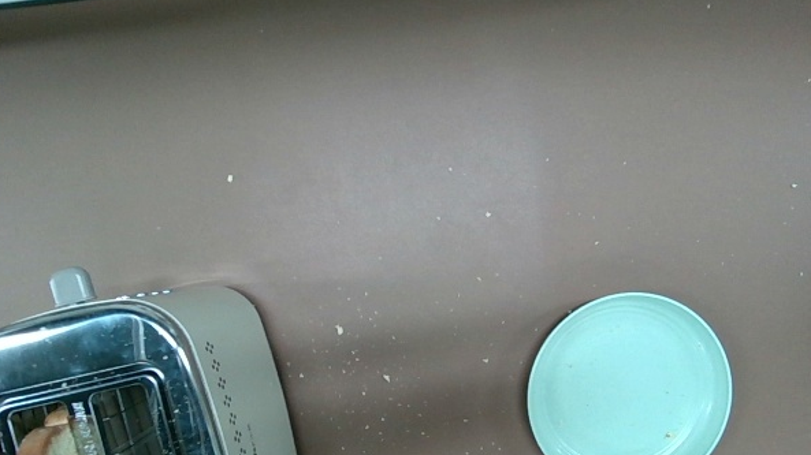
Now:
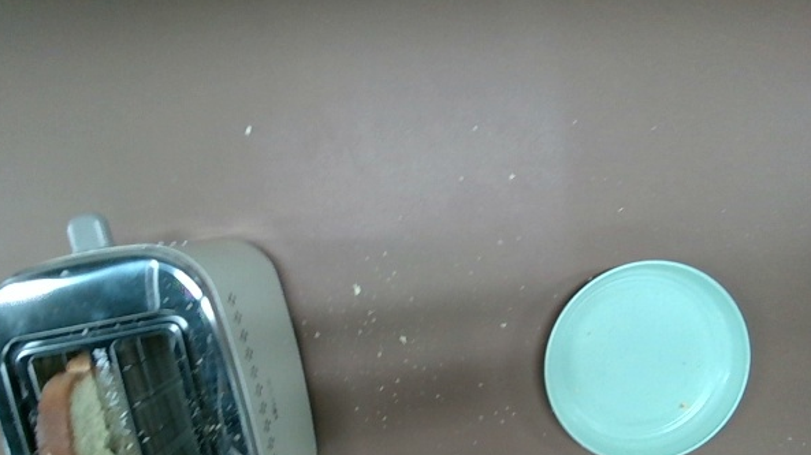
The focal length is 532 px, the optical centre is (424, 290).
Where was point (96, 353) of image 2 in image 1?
[74, 406]
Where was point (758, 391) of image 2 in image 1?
[743, 418]
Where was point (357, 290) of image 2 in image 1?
[340, 330]
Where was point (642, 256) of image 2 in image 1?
[620, 288]
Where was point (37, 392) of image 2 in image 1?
[16, 447]
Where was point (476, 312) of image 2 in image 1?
[458, 348]
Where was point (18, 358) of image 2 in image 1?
out of view
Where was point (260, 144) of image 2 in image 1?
[242, 191]
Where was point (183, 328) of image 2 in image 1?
[160, 379]
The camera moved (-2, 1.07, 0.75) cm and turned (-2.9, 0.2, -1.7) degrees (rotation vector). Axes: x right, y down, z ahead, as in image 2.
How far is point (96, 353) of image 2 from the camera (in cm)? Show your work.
Match in image 1: (74, 406)
Lens distortion: small
Corrected for the turn = (74, 406) rotated by (2.9, -0.2, 1.7) degrees = (72, 368)
Parallax in x = 72 − 96 = -24 px
Pixels from centre = 72 − 424 = -352 px
Depth = (focal length × move right − pixels from centre × move ahead) ÷ parallax = (532 × (-2) − (-352) × 0.75) ÷ (-24) = (-1064 − (-264)) ÷ (-24) = -800 ÷ (-24) = 33.3 cm
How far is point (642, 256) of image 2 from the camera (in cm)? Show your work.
Match in image 1: (620, 288)
Lens distortion: small
Corrected for the turn = (620, 288) rotated by (2.9, -0.2, 1.7) degrees = (618, 267)
Parallax in x = 618 − 642 = -24 px
Pixels from centre = 618 − 424 = 194 px
Depth = (focal length × move right − pixels from centre × move ahead) ÷ parallax = (532 × (-2) − 194 × 0.75) ÷ (-24) = (-1064 − 145.5) ÷ (-24) = -1209.5 ÷ (-24) = 50.4 cm
